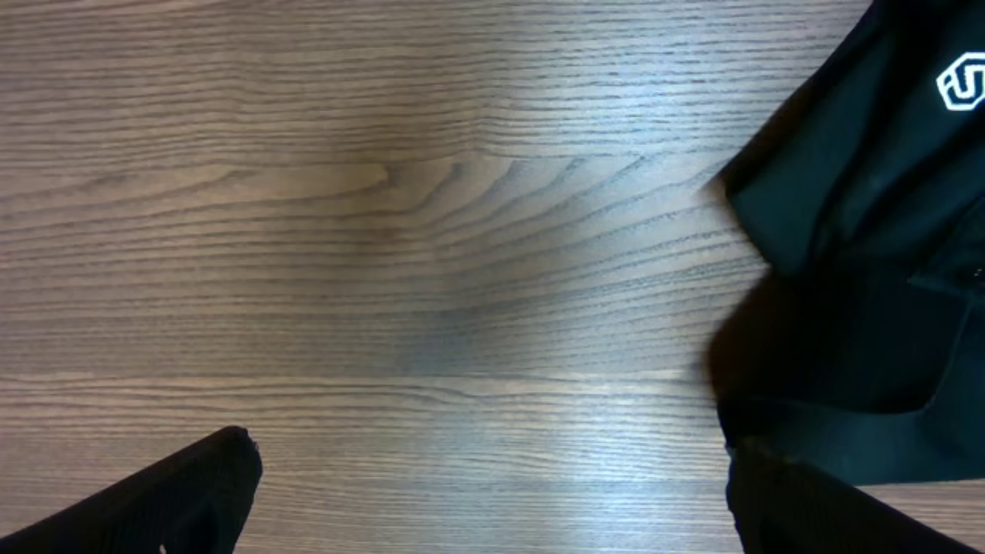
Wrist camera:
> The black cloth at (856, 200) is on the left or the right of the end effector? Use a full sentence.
Aligning the TCP with the black cloth at (856, 200) requires a shift to the right.
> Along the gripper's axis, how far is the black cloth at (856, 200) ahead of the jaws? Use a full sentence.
Looking down the gripper's axis, the fingertips are behind the black cloth at (856, 200) by 17 cm.
